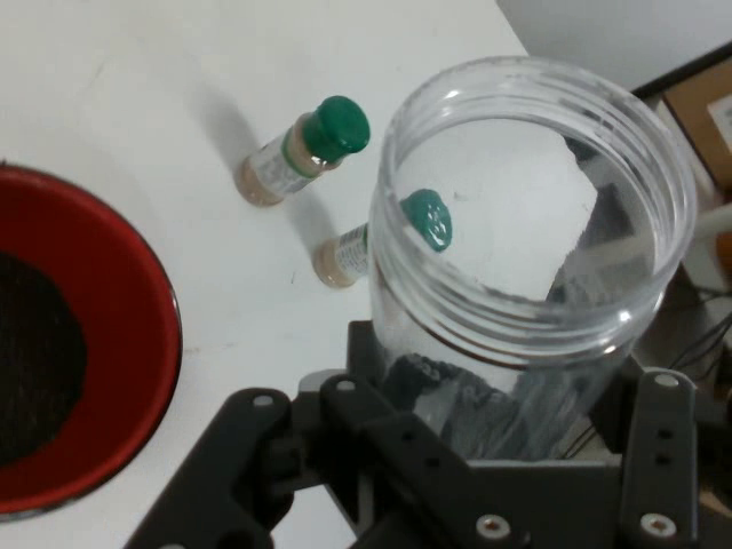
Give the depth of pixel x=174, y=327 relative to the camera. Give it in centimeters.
About 34.4 centimetres.
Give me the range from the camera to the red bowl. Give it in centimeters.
About 34.4 centimetres.
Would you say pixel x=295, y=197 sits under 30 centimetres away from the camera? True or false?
False.
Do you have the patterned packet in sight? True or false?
False.
